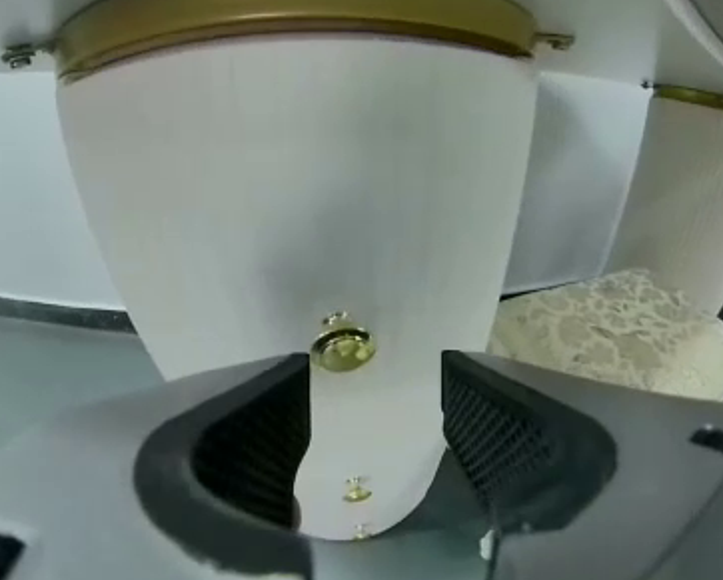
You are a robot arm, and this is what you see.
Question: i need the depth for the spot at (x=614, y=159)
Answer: 53.9 cm.

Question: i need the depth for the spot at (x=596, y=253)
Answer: 77.6 cm.

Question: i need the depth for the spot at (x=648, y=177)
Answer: 41.9 cm.

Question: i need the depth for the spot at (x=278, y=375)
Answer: 8.6 cm.

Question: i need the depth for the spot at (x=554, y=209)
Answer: 69.6 cm.

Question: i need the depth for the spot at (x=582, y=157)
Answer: 56.5 cm.

